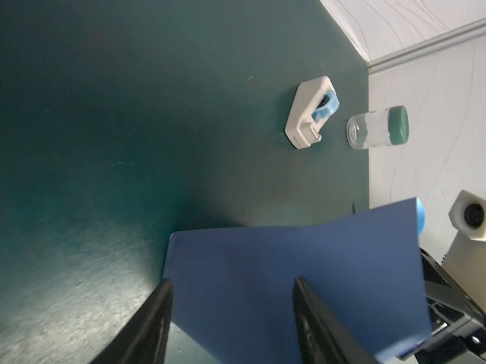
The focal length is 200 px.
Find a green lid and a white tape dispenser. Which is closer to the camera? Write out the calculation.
Green lid: pixel (399, 126), depth ~ 43.9 cm
White tape dispenser: pixel (312, 111), depth ~ 34.2 cm
Comparison: 34.2 < 43.9
Closer to the camera: white tape dispenser
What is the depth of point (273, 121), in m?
0.330
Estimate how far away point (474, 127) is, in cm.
51.3
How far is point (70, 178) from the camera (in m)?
0.162
